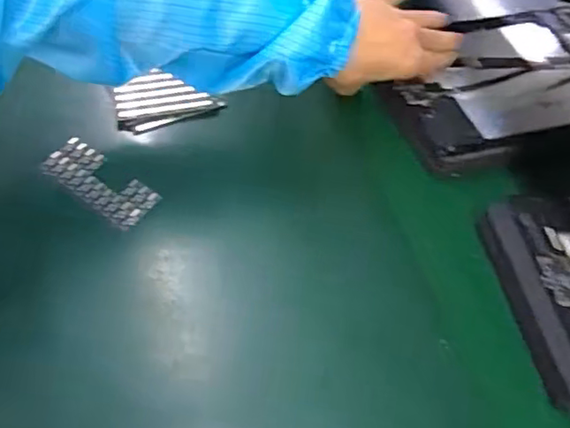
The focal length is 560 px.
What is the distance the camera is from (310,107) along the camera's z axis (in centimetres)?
49.9

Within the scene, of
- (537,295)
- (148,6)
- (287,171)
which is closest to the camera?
(148,6)

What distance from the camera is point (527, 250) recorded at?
0.432 metres

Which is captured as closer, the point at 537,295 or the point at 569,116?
the point at 537,295

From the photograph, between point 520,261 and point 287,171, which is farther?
point 287,171

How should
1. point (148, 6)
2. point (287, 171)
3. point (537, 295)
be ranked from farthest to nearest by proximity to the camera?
point (287, 171), point (537, 295), point (148, 6)

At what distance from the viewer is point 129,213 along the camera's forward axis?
0.422m

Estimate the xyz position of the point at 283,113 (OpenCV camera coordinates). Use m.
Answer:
(-0.004, -0.087, 0.497)

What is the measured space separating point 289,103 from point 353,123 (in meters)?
0.057

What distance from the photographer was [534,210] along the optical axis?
0.450 meters

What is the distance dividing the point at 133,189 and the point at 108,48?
4.60 inches

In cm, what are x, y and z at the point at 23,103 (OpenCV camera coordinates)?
(-22.6, -9.6, 45.9)

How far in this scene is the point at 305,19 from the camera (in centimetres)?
39.3

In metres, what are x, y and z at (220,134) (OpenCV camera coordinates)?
(-0.058, -0.069, 0.487)

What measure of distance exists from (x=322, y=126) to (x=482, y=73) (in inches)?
6.15

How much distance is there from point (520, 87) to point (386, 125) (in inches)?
5.15

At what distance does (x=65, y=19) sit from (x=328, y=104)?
0.247 metres

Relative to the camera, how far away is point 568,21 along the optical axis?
604mm

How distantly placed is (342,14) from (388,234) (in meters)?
0.171

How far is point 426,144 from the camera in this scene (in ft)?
1.589

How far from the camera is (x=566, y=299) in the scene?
0.410 meters

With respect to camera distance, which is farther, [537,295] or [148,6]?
[537,295]

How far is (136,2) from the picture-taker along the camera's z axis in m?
0.340
